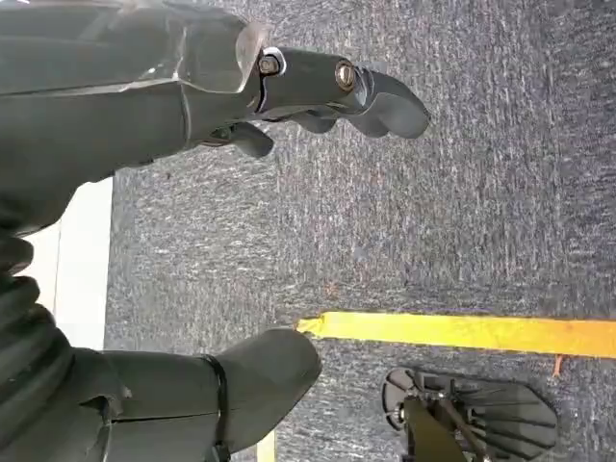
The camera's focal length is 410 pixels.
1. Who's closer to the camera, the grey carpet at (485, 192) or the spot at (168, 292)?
grey carpet at (485, 192)
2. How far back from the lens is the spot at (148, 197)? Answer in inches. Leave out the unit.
43.5
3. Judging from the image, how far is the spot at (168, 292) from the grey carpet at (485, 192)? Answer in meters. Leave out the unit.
0.771
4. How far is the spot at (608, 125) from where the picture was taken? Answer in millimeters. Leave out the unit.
507
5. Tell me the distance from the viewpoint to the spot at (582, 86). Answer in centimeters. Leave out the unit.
52.7
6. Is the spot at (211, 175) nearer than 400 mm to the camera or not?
Nope
